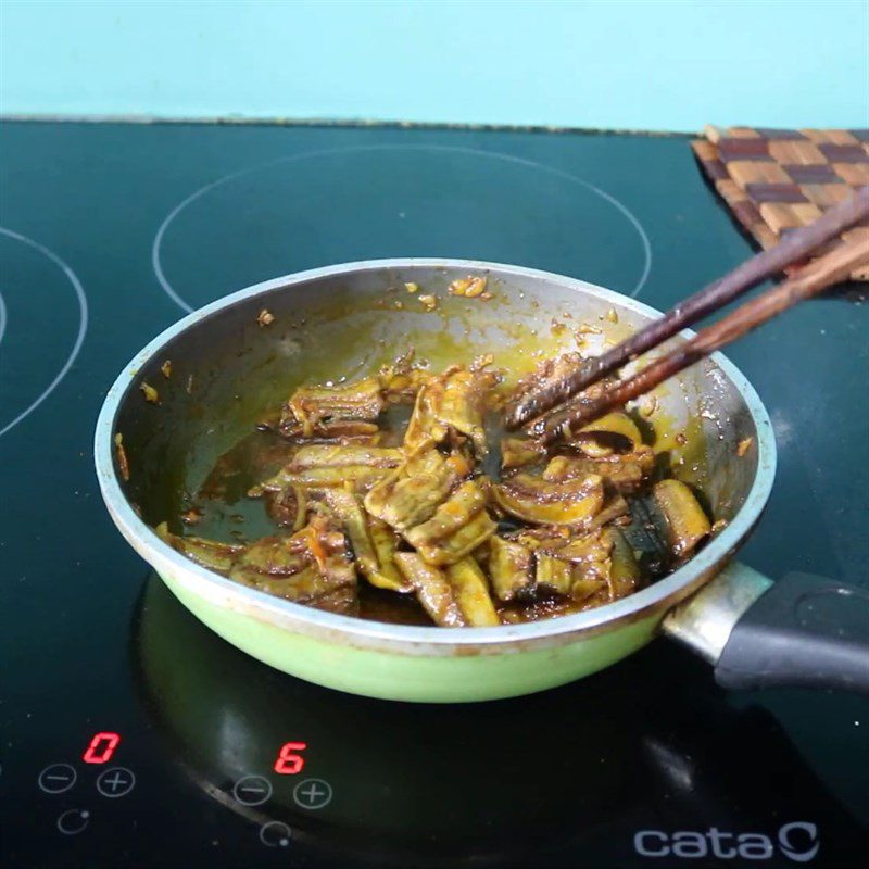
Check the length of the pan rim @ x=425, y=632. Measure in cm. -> 16.8
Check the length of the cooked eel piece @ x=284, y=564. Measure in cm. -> 6.0
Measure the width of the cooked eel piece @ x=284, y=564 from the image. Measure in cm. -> 2.6
